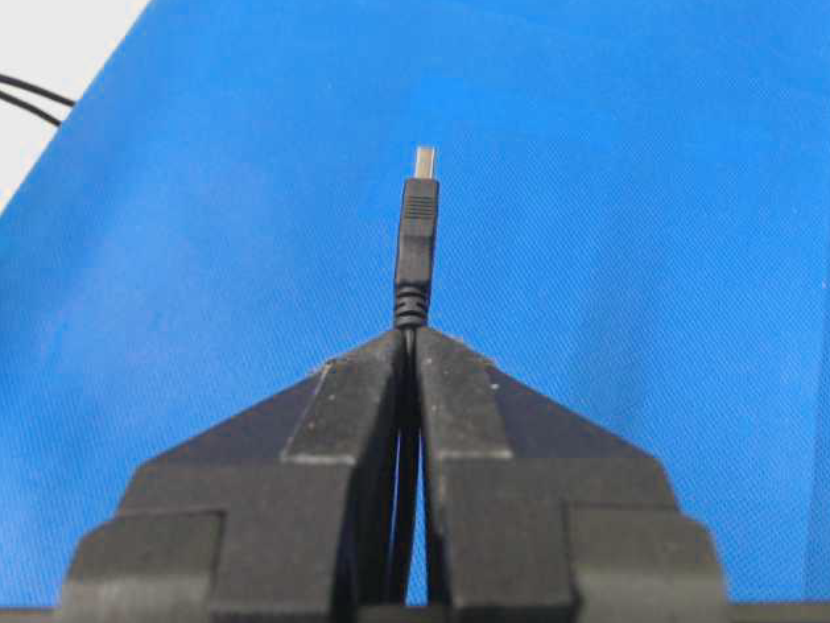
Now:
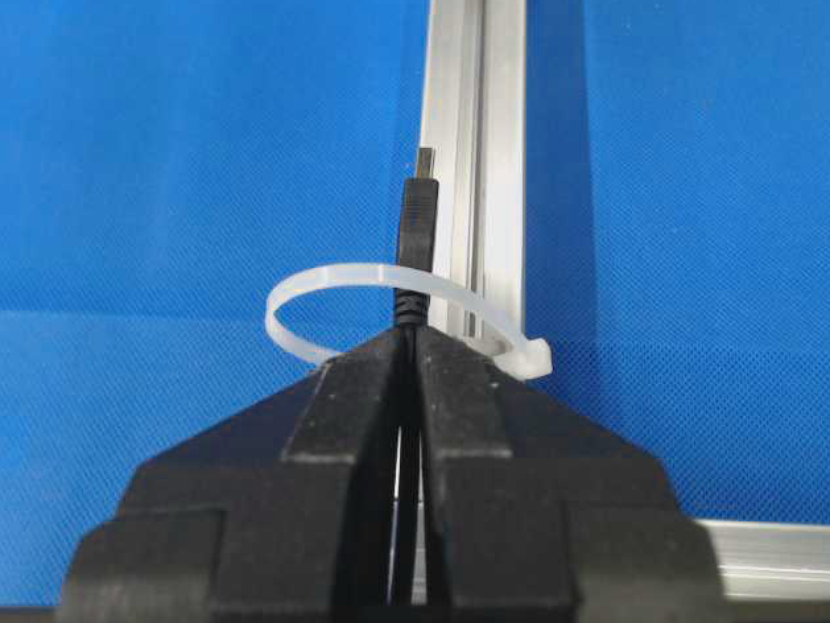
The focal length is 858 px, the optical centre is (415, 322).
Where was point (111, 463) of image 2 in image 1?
out of view
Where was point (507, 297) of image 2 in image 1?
out of view
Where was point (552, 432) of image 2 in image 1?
on the gripper
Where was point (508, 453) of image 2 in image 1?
on the gripper
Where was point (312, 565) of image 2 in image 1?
on the gripper
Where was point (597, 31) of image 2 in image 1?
out of view
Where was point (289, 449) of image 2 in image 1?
on the gripper
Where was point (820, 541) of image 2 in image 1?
out of view
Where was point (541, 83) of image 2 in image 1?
out of view
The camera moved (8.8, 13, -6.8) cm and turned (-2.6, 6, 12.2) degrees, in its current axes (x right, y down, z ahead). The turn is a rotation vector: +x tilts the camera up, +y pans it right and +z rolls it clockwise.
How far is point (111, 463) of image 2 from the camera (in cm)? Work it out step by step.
Match in image 1: out of view, so can't triangulate
Estimated depth ≈ 22.5 cm
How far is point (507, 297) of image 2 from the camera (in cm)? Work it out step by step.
Match in image 1: out of view, so can't triangulate
Estimated depth ≈ 21.4 cm
